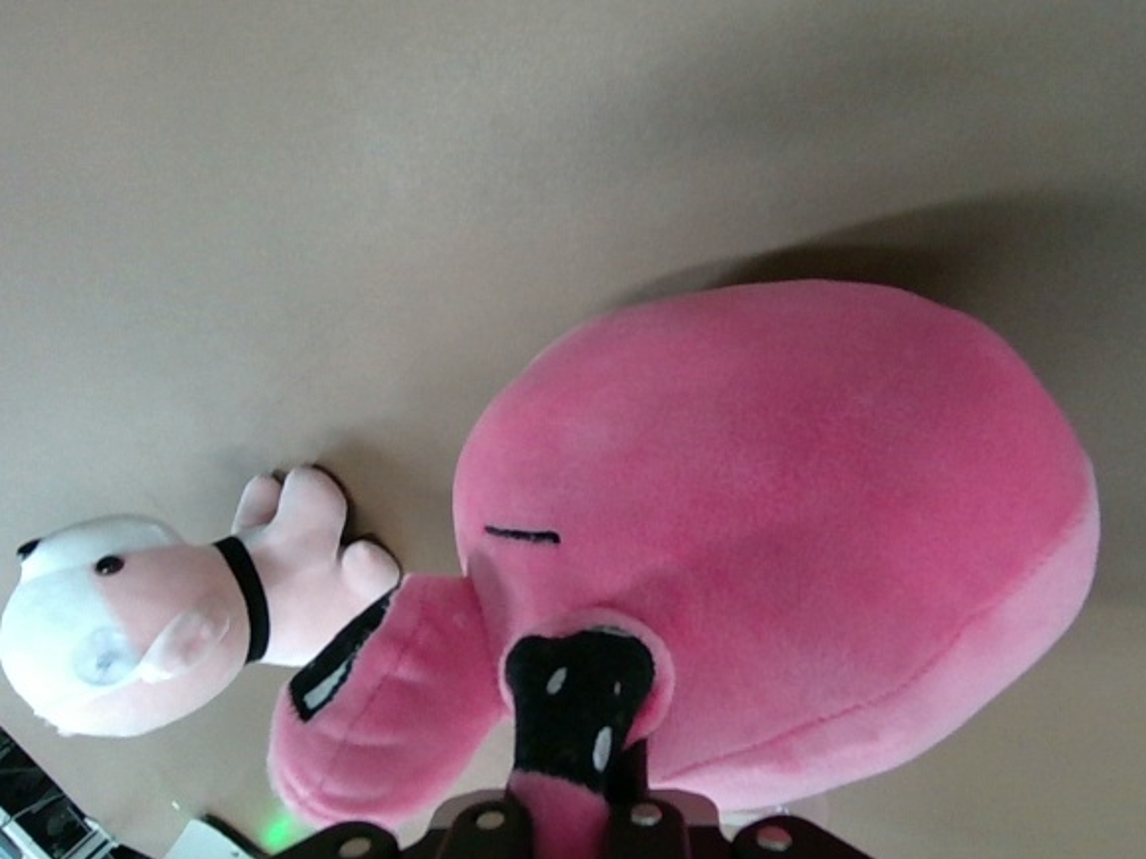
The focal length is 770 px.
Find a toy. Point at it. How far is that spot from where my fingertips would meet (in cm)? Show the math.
Where the fingertips would meet: at (586, 755), depth ≈ 16.4 cm
Toy: at (811, 492), depth ≈ 16.2 cm
Ahead = object depth - fingertip depth = 16.2 - 16.4 = -0.2 cm
Right of the fingertips ≈ 4.8 cm
Down from the fingertips ≈ -5.6 cm
Straight-line distance = √(ahead² + right² + down²) = √((-0.2)² + 4.8² + (-5.6)²) = 7.4 cm
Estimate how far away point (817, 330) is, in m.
0.188
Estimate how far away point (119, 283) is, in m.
0.451
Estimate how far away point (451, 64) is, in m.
0.279
